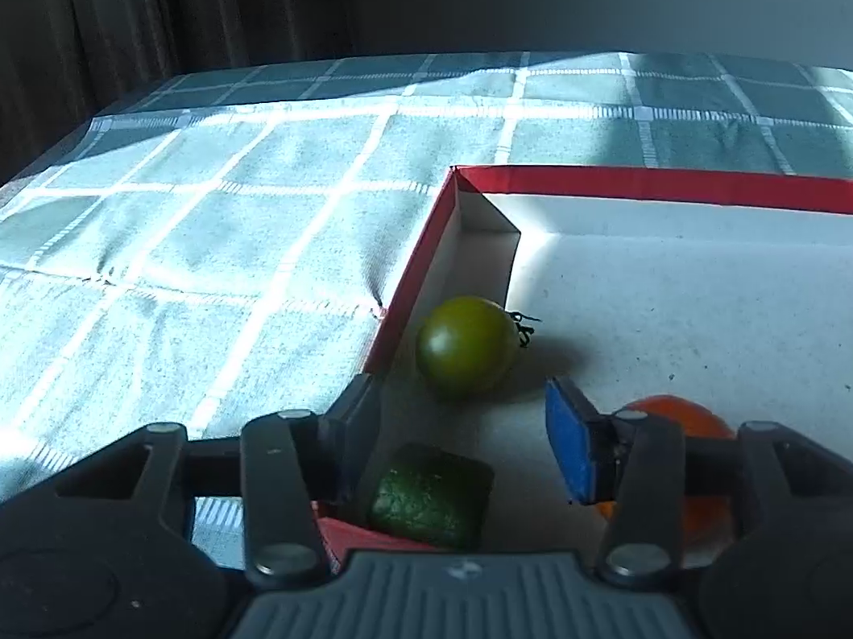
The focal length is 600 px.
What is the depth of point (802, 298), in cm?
23.3
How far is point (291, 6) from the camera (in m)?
1.083
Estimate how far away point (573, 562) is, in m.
0.060
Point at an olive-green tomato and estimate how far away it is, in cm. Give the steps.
Position in the image: (469, 340)
Opposite edges: (429, 382), (503, 309)
Span in the image = √((503 − 429)² + (382 − 309)²) = 104 px
Physical span ≈ 3.4 cm
Distance = focal length × physical span ÷ span in the image = 600 × 3.4 ÷ 104 = 19.6 cm
